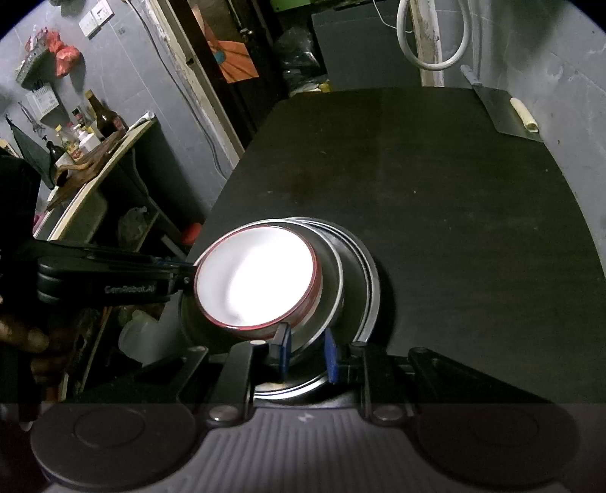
range the steel plate near (x=373, y=288) to the surface at (x=201, y=208) (cm): 123.5
